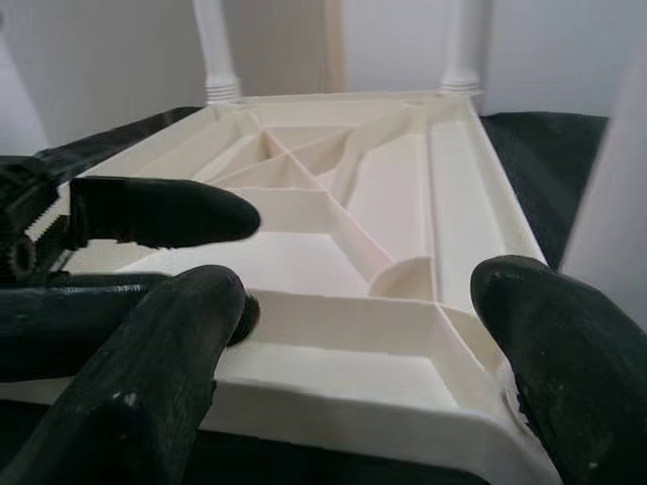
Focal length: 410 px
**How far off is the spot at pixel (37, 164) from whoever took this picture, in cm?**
About 15.6 cm.

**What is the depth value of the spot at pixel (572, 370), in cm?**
About 6.6 cm from the camera.

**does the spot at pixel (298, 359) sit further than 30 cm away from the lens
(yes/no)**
No

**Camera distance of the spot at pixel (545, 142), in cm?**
I'd say 42.1 cm.

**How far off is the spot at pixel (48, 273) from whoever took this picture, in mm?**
Roughly 148 mm from the viewpoint.

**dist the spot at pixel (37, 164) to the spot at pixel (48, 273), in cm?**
Somewhere around 4.3 cm.

